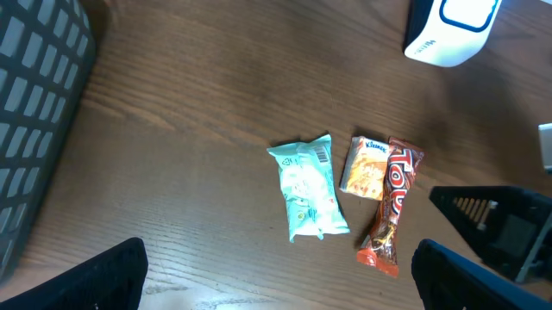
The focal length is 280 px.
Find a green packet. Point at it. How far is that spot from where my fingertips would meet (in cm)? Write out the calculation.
Where the fingertips would meet: pixel (275, 254), depth ≈ 9.5 cm
Green packet: pixel (304, 158), depth ≈ 33.5 cm
Forward = object depth - fingertip depth = 33.5 - 9.5 = 24.0 cm
Right of the fingertips ≈ 3.2 cm
Down from the fingertips ≈ -3.0 cm
Distance = √(forward² + right² + down²) = √(24.0² + 3.2² + (-3.0)²) = 24.4 cm
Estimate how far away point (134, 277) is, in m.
0.092
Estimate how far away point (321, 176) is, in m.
0.330
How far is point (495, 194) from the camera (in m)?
0.234
